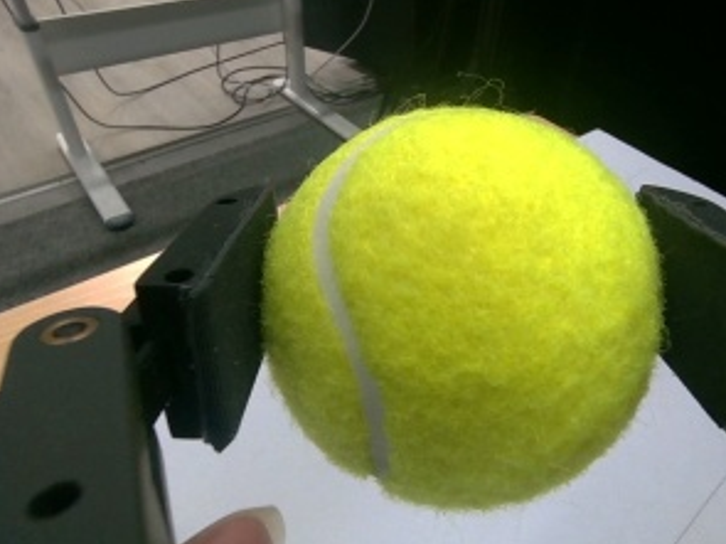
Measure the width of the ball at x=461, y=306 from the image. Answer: 68 millimeters
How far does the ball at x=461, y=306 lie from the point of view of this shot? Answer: 77 millimeters
